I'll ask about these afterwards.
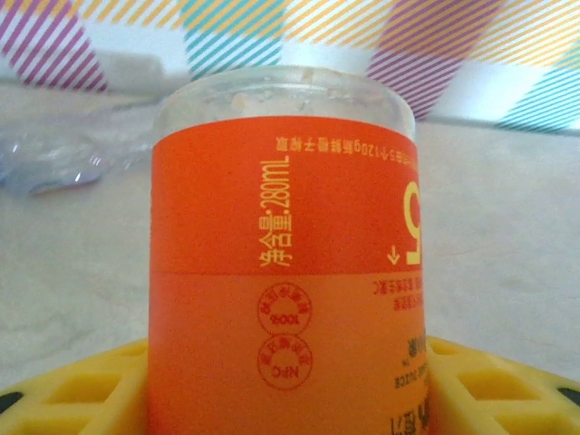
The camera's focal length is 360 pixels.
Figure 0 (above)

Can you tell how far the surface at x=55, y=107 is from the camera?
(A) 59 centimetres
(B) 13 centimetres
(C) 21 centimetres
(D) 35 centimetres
D

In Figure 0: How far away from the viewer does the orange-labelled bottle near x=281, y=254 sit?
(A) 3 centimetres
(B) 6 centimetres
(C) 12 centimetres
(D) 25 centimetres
B

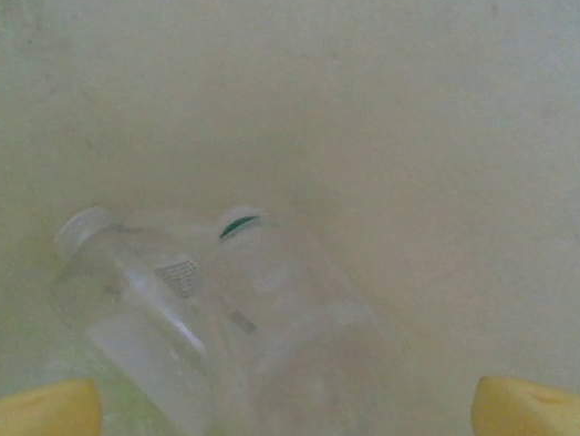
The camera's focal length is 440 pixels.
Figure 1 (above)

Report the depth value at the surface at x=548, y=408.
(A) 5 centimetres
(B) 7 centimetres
B

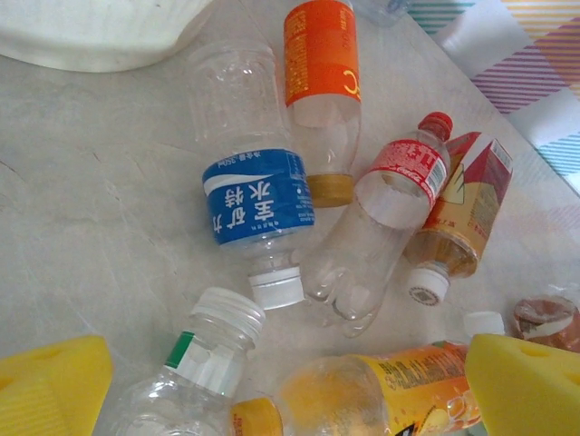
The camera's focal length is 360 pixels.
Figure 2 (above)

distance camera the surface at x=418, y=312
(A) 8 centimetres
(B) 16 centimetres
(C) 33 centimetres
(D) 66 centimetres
C

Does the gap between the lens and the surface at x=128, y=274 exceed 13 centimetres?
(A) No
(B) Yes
B

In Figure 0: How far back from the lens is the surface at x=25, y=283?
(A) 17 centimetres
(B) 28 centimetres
B

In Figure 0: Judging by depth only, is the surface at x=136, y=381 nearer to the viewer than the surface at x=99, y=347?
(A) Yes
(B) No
A

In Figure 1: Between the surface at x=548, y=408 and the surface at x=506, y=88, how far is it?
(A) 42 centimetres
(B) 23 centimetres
B

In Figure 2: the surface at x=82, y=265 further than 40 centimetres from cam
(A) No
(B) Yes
A

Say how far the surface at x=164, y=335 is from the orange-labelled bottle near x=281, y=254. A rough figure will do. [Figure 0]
3 centimetres.

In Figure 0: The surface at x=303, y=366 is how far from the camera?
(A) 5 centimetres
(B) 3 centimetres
A

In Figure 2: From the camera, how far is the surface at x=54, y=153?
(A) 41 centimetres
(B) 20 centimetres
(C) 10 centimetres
B

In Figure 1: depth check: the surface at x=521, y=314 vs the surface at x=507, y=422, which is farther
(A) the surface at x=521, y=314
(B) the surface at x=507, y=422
A

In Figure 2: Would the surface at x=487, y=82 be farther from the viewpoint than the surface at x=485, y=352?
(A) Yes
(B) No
A

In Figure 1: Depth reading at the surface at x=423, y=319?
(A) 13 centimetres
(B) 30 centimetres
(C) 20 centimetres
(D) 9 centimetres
B

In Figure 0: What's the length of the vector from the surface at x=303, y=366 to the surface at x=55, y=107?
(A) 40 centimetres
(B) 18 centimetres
A

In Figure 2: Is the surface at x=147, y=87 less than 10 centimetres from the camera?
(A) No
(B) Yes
A

